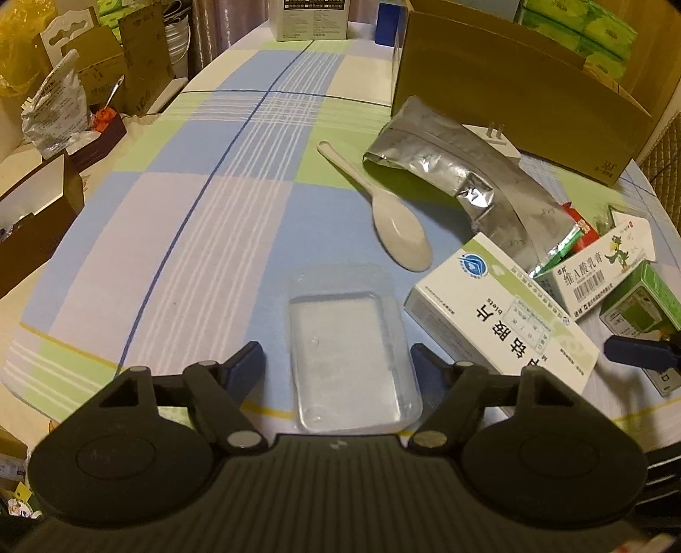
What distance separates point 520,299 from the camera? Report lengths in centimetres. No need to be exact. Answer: It's 17 centimetres away.
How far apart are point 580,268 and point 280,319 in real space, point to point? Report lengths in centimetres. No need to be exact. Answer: roughly 20 centimetres
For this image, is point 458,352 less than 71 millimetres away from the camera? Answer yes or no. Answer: no
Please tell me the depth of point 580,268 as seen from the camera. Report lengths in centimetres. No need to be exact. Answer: The depth is 17 centimetres.
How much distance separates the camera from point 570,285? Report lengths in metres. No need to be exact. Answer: Roughly 0.17 metres.
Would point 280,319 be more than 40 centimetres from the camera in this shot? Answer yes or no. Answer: no
